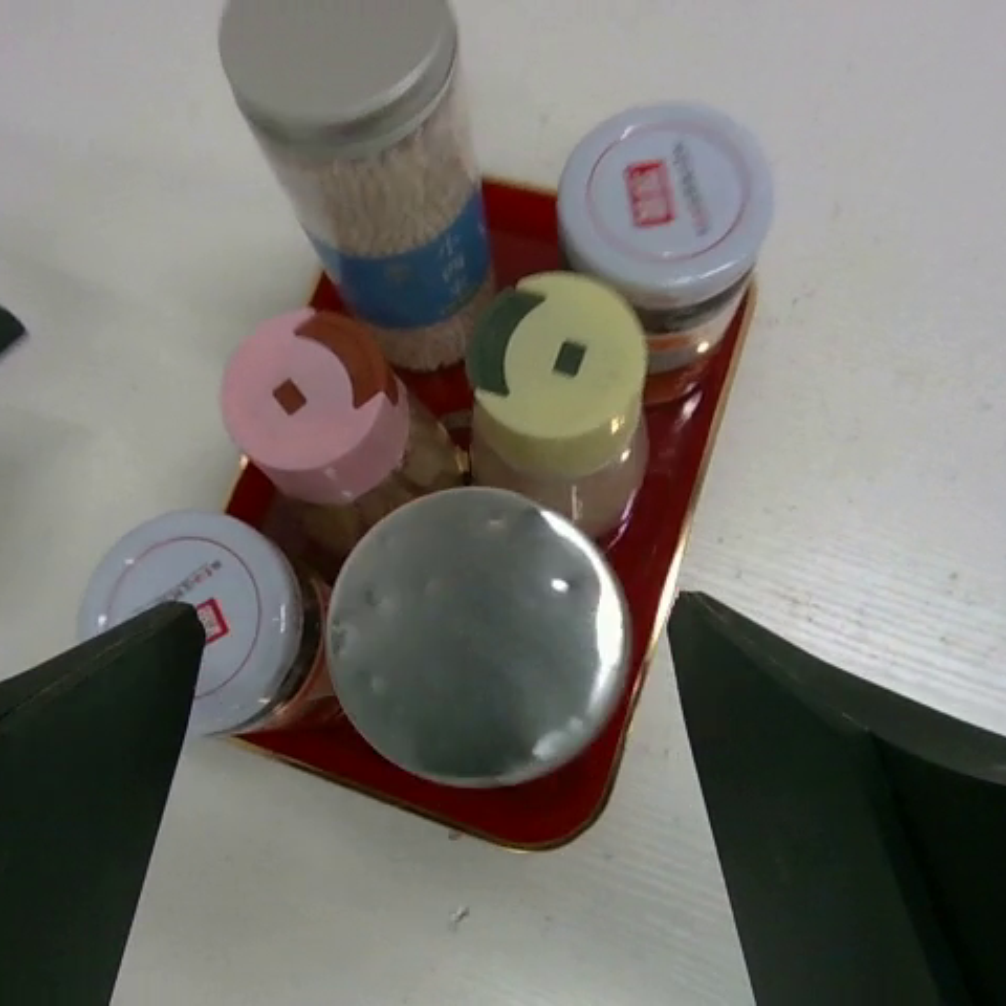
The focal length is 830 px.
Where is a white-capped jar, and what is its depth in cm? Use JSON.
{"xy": [663, 204], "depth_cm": 23.3}
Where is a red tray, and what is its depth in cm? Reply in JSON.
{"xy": [548, 812], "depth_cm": 28.2}
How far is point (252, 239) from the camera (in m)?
0.363
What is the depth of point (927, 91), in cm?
33.8
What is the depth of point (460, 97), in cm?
21.6
